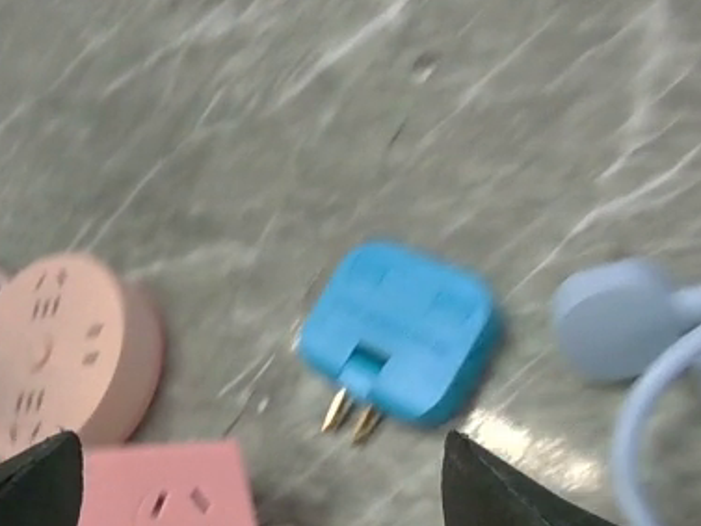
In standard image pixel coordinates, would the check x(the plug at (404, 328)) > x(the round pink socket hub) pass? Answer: Yes.
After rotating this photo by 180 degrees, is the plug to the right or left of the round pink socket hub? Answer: Left.
